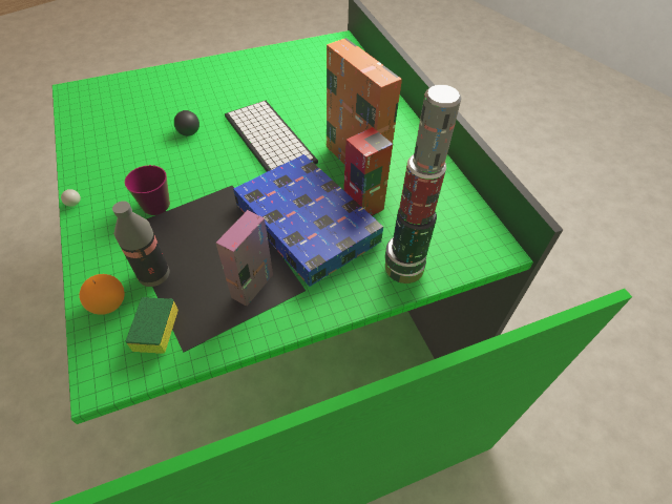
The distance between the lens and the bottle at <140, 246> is 35.7 in.
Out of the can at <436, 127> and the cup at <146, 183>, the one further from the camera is the cup.
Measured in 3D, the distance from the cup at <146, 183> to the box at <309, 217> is 15.9 in.
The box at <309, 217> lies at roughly 41.6 in from the camera.
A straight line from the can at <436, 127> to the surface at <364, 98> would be 14.0 in long.
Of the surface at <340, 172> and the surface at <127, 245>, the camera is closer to the surface at <127, 245>.
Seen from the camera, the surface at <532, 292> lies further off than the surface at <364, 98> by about 37.0 in.
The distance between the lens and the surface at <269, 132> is 51.0 in.
